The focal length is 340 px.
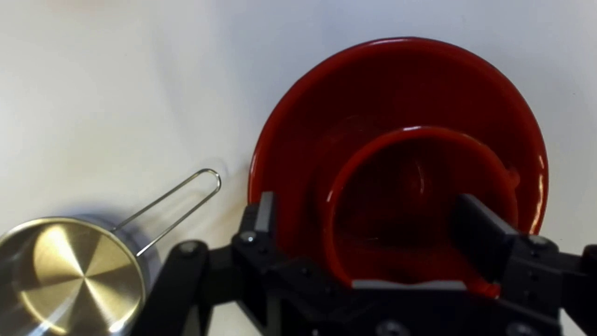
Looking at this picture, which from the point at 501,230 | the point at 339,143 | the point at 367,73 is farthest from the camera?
the point at 339,143

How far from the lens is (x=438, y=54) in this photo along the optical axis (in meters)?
0.17

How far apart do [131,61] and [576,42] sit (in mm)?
304

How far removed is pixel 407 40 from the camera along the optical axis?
16.9 centimetres

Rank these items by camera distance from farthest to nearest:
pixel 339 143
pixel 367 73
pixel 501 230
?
pixel 339 143 → pixel 367 73 → pixel 501 230

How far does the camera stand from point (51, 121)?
226mm

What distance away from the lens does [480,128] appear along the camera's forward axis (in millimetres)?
188

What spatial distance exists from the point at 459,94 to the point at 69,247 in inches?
10.42

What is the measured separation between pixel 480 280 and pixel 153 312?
0.15 metres

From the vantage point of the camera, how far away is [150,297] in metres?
0.09

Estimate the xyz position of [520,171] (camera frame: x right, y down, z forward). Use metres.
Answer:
(0.115, 0.001, 0.179)

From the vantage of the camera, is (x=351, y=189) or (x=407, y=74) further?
(x=351, y=189)

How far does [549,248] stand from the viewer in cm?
11.5

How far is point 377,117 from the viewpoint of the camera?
8.56 inches

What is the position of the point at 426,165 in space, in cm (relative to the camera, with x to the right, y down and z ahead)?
(8.1, -0.2, 22.0)

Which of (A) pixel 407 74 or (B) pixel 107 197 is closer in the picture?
(A) pixel 407 74

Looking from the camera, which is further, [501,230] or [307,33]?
[307,33]

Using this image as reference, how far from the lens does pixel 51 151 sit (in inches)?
9.01

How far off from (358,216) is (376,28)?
0.13 m

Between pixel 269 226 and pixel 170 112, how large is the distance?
0.14 m

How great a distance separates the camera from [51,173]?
231 mm

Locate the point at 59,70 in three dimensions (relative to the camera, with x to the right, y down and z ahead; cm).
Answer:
(-15.5, -6.4, 22.1)

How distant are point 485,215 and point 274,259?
0.09m
